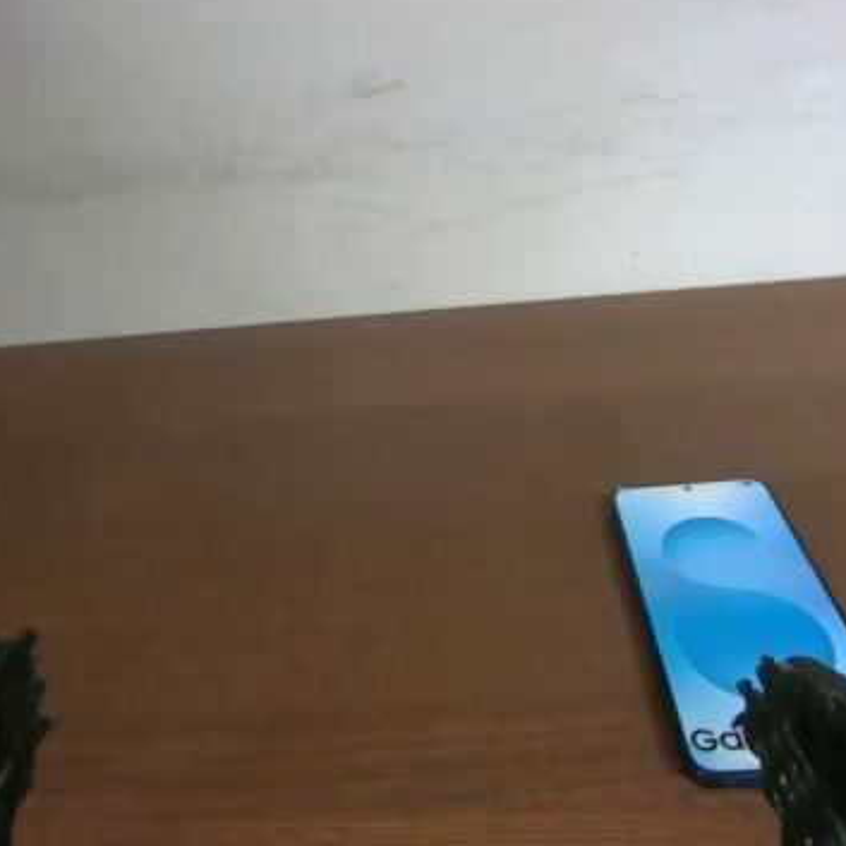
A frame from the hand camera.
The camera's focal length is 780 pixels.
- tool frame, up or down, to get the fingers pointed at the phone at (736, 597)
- down
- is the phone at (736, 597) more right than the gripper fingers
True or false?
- true
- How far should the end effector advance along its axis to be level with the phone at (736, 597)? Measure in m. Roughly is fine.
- about 0.18 metres
